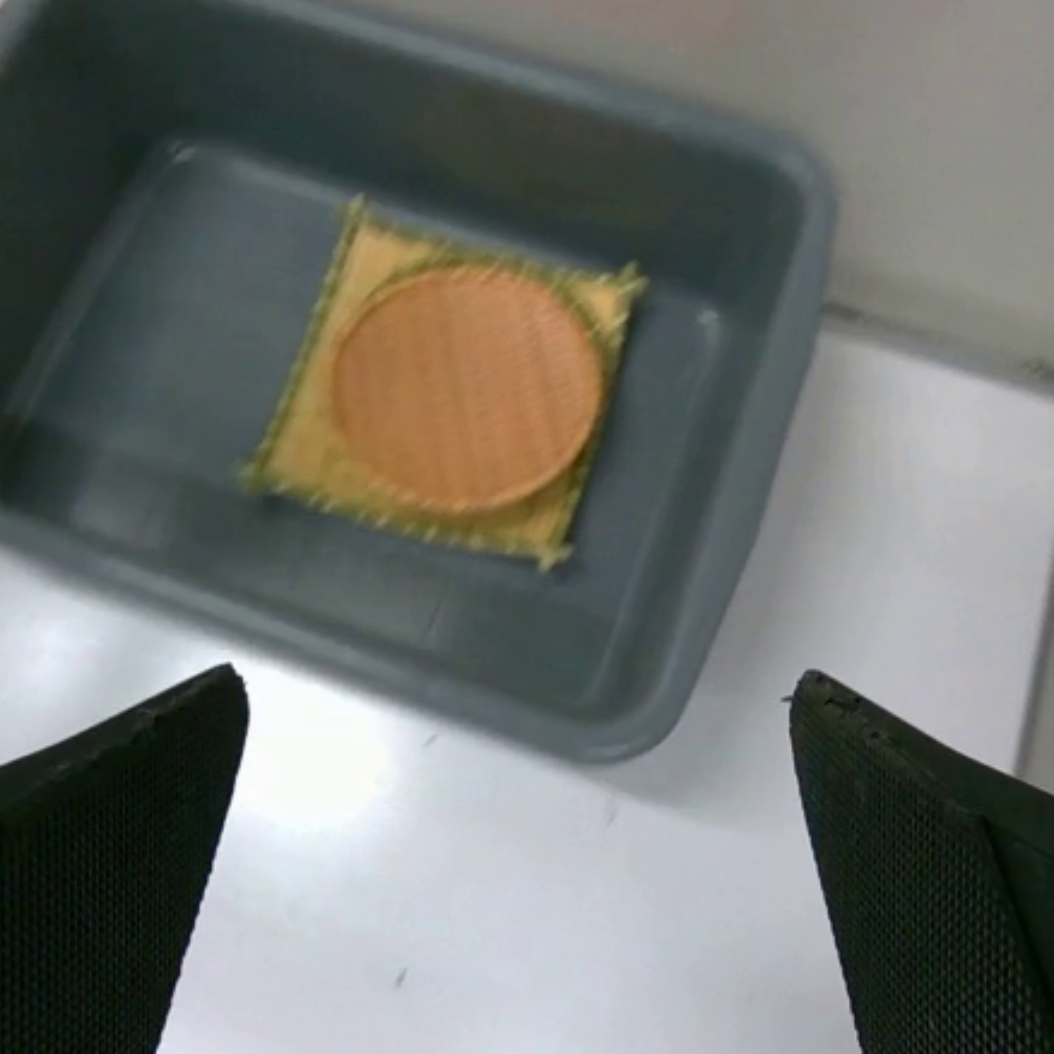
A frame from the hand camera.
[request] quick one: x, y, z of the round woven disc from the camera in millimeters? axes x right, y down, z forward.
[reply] -57, -122, 615
